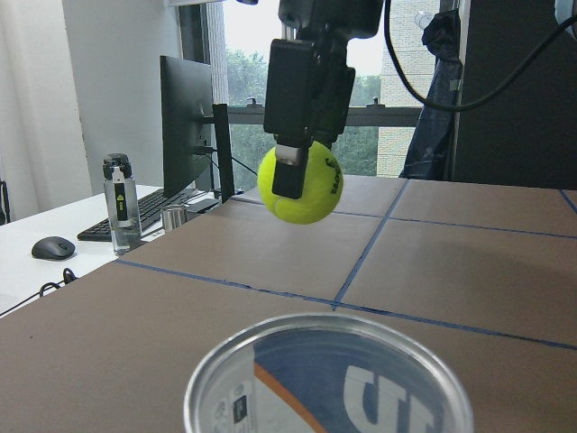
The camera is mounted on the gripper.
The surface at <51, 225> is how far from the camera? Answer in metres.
1.224 m

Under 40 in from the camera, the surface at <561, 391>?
Yes

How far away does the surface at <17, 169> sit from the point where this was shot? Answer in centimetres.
227.5 cm

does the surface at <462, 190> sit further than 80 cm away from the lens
Yes

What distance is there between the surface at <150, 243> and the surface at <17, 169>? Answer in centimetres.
192.9 cm

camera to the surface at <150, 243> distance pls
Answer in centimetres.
80.7 cm

